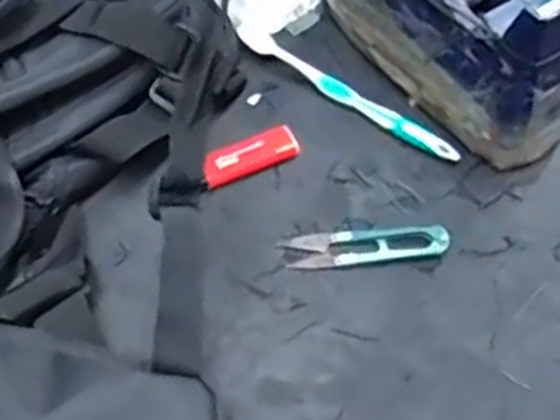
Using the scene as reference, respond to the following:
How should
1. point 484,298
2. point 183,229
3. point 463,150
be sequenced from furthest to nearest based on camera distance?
1. point 463,150
2. point 484,298
3. point 183,229

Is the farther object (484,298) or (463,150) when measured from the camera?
(463,150)

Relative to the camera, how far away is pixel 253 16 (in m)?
0.60

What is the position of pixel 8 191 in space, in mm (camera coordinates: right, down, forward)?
(-163, -11, 478)

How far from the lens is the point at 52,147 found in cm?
50.0

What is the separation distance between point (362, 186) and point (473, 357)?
0.432ft

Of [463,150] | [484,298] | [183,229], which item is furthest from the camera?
[463,150]

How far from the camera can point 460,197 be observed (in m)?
0.54

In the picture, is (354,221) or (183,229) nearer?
(183,229)

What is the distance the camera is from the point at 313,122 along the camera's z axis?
572 mm

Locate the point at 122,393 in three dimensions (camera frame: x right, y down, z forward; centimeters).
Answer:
(-7.9, 9.2, 39.8)

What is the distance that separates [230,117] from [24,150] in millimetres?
151

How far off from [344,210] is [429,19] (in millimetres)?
132

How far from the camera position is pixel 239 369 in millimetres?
476

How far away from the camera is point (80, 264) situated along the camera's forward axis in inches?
18.93

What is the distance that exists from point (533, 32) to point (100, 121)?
0.26 m

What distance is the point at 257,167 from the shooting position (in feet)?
1.78

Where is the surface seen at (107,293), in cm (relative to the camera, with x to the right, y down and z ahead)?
(-10.9, 5.3, 50.5)

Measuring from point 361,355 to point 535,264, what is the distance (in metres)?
0.13

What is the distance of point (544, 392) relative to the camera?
0.47 metres

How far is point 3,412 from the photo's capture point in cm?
39.2

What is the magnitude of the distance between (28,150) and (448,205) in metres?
0.27

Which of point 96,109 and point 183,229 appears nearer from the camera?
point 183,229
